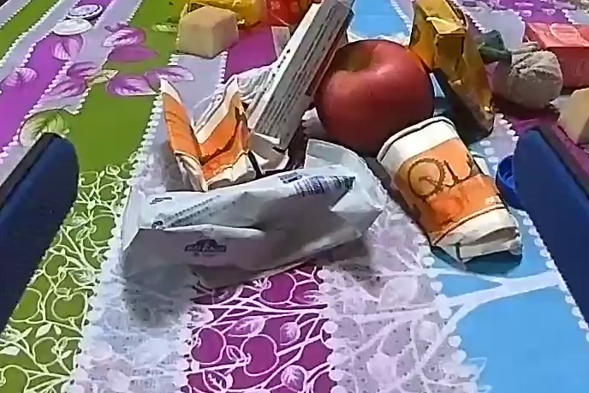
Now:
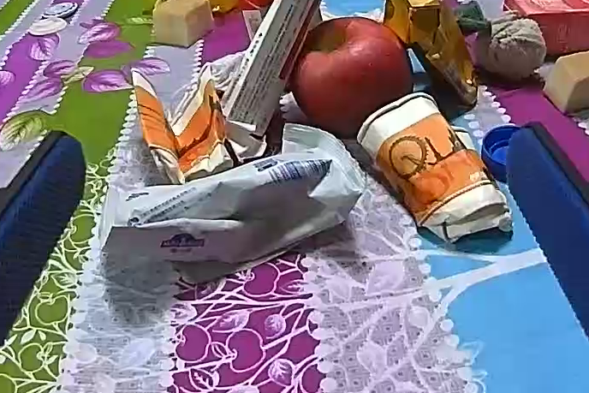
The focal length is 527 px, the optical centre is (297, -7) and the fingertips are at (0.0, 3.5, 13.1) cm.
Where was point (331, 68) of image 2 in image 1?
[356, 87]
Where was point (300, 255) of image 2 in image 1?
[316, 267]
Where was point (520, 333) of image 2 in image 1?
[523, 352]
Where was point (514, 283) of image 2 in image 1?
[521, 305]
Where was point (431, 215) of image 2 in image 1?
[445, 235]
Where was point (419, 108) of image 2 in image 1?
[439, 132]
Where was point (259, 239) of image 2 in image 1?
[279, 249]
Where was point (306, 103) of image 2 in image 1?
[328, 120]
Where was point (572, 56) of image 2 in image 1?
[587, 90]
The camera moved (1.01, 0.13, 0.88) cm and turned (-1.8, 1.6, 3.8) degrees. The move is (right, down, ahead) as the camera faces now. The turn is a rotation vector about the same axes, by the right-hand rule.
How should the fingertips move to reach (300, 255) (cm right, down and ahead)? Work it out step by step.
Match in image 1: (316, 267)
Lens distortion: too large to triangulate
Depth ≈ 23.4 cm
Right of the camera ≈ 0.2 cm
Down from the camera ≈ 12.7 cm
From the fingertips = (right, down, depth) - fingertips = (0.2, 12.7, 23.4) - (0.0, 3.5, 13.1) = (0.2, 9.2, 10.3) cm
Is that point where the fingertips would close? no
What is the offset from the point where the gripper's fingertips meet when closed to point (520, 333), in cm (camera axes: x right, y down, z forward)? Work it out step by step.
Match in image 1: (523, 352)
Lens distortion: too large to triangulate
Depth ≈ 17.1 cm
Right of the camera ≈ 9.3 cm
Down from the camera ≈ 14.1 cm
From the fingertips = (right, down, depth) - fingertips = (9.3, 14.1, 17.1) - (0.0, 3.5, 13.1) = (9.3, 10.6, 4.0) cm
Is that point where the fingertips would close? no
